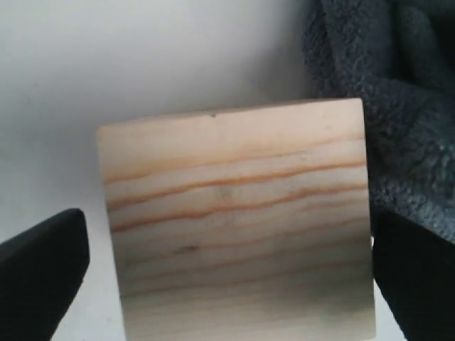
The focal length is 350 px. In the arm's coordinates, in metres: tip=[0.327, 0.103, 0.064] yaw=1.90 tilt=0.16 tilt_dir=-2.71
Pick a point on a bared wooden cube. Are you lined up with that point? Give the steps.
Bared wooden cube: pixel (234, 214)
Going straight down, the gripper lands at: (231, 254)
Offset right in the picture: about 0.000 m
Offset up in the picture: about 0.019 m
Picture right, in the arm's axes = (cos(yaw), sin(yaw)) = (cos(1.90), sin(1.90)) = (-0.323, 0.946)
Picture up, in the arm's axes = (-sin(yaw), cos(yaw)) = (-0.946, -0.323)
Move = offset right * picture right + offset up * picture up = 0.000 * (-0.323, 0.946) + 0.019 * (-0.946, -0.323) = (-0.018, -0.006) m
New position = tip + move = (0.327, 0.103) + (-0.018, -0.006) = (0.309, 0.097) m
Distance to move = sqrt((-0.018)^2 + (-0.006)^2) = 0.019 m
Lined up (within 0.02 m)? 0.019 < 0.02, so yes
